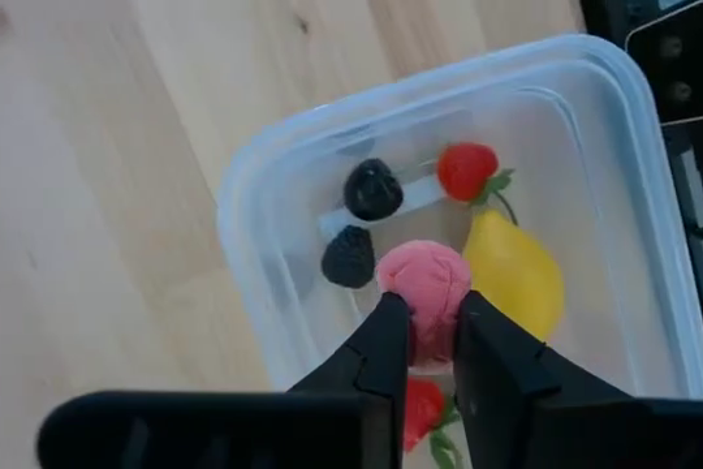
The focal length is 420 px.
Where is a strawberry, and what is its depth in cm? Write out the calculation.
Position in the image: (466, 170)
Endpoints: (472, 203), (493, 151)
Apparent size = sqrt((493 - 472)^2 + (203 - 151)^2) = 56 px
Actual size ≈ 2.5 cm
Depth = focal length * actual size / apparent size = 420 * 2.5 / 56 = 18.8 cm
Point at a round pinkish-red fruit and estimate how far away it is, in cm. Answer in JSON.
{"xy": [425, 289], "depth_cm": 9.9}
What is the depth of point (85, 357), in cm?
19.8
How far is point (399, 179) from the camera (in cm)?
19.2
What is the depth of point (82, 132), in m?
0.188
